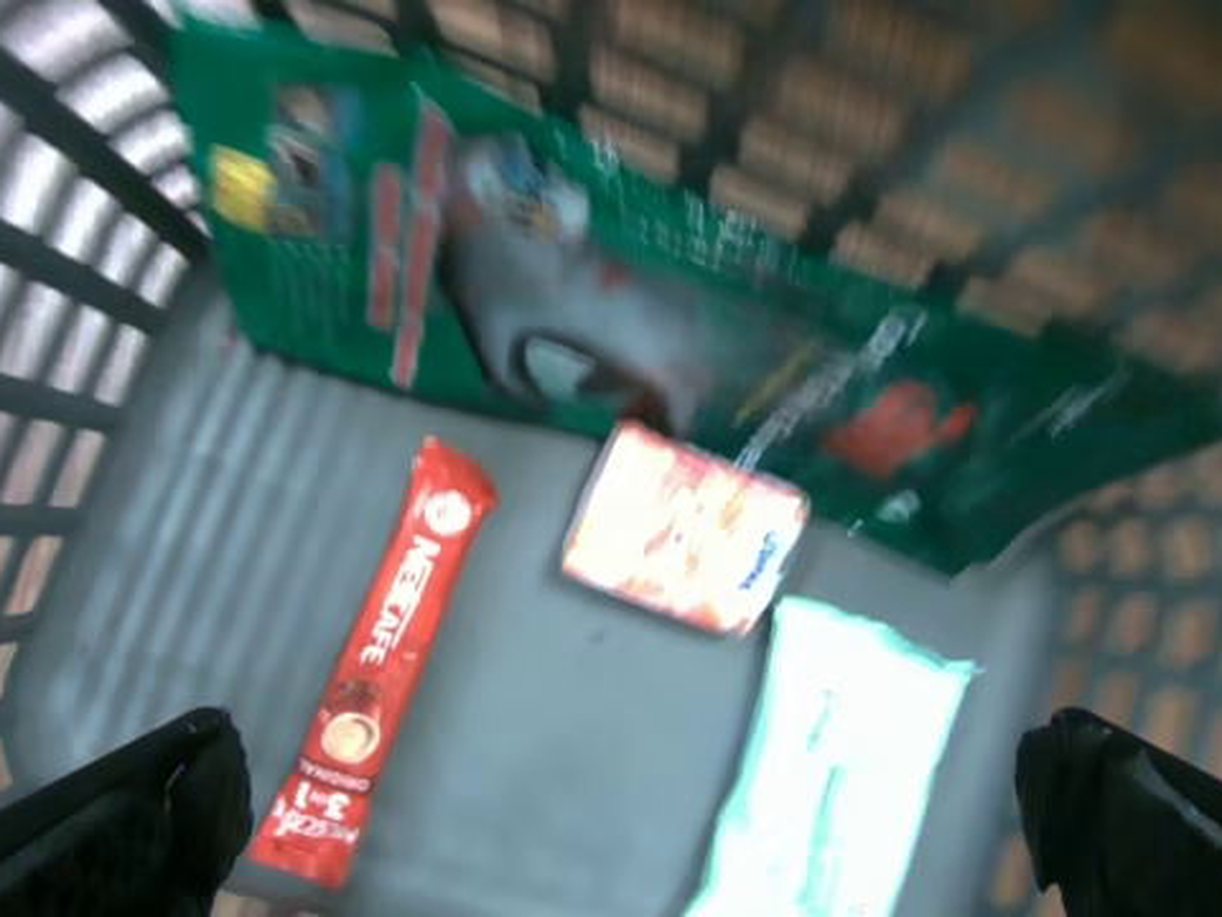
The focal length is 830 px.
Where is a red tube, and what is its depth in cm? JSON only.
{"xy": [306, 841], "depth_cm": 27.6}
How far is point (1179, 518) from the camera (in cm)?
27.7
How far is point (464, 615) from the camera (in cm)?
30.0
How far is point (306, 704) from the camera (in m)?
0.29
